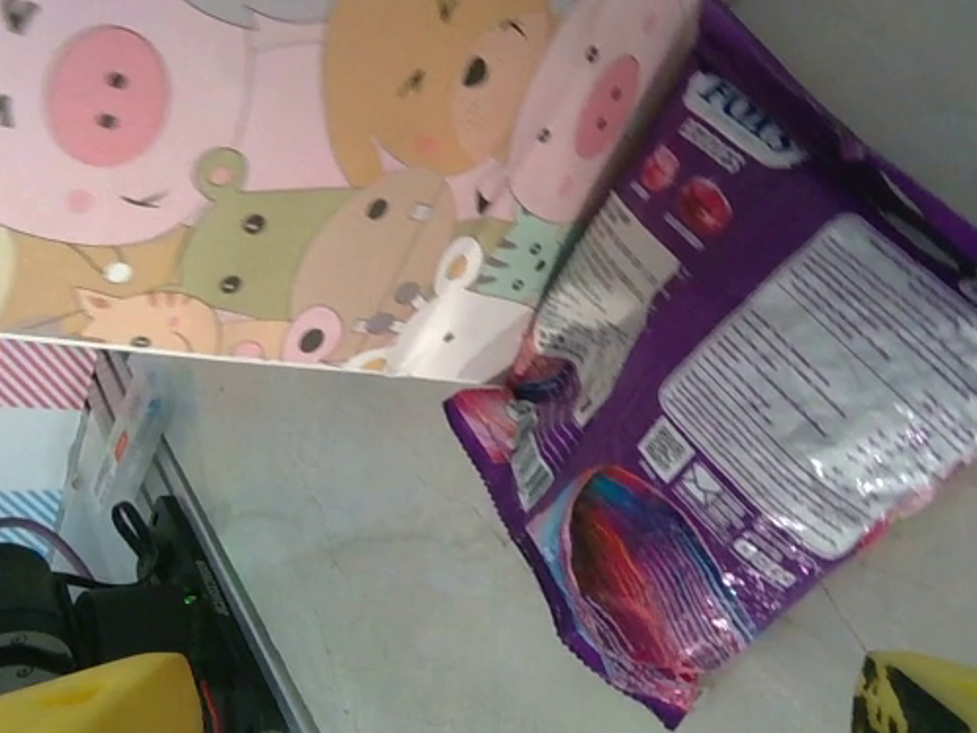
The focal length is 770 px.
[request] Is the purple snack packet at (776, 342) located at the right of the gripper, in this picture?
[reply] Yes
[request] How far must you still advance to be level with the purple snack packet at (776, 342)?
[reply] Approximately 96 millimetres.
